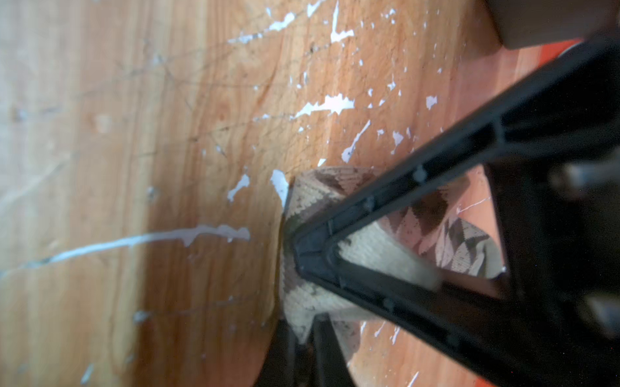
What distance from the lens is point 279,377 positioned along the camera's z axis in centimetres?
6.0

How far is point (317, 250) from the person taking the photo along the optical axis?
0.251ft

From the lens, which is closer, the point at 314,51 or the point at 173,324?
the point at 173,324

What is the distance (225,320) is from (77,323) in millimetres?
41

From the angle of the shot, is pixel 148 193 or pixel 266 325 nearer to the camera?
pixel 148 193

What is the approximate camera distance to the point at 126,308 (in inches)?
2.40

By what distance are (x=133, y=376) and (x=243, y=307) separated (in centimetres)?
3.5

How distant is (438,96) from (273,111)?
15.4cm

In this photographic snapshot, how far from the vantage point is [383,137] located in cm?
13.2

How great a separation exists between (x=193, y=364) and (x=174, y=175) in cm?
6.2

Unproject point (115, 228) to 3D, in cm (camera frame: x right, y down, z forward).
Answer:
(-5.1, 0.8, 5.7)

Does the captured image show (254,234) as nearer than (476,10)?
Yes

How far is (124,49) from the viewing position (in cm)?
5.2

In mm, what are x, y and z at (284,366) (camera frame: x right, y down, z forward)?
(-7, 45, 63)

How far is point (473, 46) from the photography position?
210 mm

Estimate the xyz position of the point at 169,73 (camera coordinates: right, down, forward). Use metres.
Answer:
(-0.039, -0.031, 0.059)

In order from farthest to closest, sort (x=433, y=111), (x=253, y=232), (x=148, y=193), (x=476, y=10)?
(x=476, y=10)
(x=433, y=111)
(x=253, y=232)
(x=148, y=193)

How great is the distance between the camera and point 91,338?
5.7 centimetres

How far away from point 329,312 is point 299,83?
0.083 meters

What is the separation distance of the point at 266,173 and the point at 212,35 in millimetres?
44

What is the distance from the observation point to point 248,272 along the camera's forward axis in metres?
0.085

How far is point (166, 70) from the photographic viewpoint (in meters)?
0.059

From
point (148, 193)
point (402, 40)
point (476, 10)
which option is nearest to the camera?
point (148, 193)
